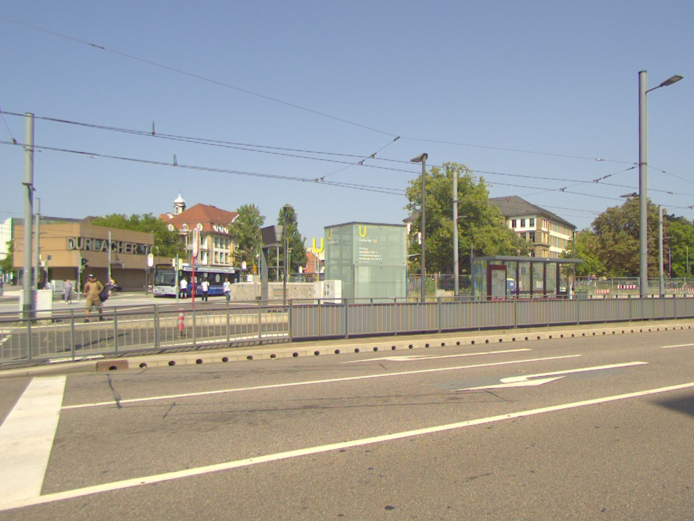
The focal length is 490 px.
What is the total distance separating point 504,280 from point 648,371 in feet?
70.7

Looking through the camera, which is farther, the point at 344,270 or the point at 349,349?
the point at 344,270

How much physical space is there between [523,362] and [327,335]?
15.3 ft

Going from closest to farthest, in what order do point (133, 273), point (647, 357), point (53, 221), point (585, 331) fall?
1. point (647, 357)
2. point (585, 331)
3. point (53, 221)
4. point (133, 273)

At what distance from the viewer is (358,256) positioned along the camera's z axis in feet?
80.5

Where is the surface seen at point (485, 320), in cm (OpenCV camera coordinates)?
(399, 166, 1410)

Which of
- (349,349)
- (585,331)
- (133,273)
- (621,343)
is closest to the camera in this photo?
(349,349)

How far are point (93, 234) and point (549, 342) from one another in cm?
5739

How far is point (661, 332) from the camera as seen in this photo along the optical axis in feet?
47.0

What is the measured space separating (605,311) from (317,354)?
11582 millimetres

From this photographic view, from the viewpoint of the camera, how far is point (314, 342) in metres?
11.1

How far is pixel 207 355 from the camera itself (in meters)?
9.64

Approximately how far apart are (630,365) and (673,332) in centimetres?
774

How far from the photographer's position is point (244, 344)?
10.5 meters

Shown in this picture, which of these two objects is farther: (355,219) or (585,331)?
(355,219)

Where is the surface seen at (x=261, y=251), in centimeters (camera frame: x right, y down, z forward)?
(-375, -35, 2188)

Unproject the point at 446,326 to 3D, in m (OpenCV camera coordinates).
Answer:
(2.80, 1.77, 13.76)

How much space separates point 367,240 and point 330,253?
7.33 ft

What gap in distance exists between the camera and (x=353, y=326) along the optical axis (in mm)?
11946

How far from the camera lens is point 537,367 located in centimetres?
825

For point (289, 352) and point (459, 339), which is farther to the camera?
point (459, 339)

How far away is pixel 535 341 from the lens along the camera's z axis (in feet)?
40.4

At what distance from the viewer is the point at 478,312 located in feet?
45.8
